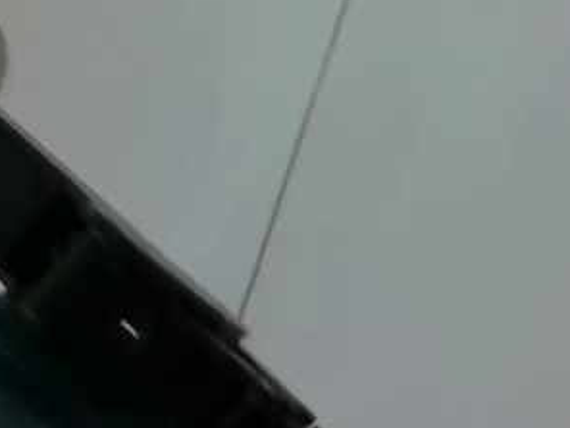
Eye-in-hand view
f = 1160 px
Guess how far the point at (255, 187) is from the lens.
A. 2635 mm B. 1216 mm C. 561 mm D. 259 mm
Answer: C.
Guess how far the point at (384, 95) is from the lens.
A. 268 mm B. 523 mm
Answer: B.
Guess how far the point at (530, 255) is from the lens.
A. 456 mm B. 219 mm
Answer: A.
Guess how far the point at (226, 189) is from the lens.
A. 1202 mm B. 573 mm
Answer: B.
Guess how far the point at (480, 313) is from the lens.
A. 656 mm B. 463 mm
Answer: B.
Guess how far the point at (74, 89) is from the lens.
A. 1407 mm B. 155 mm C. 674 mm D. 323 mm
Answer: C.
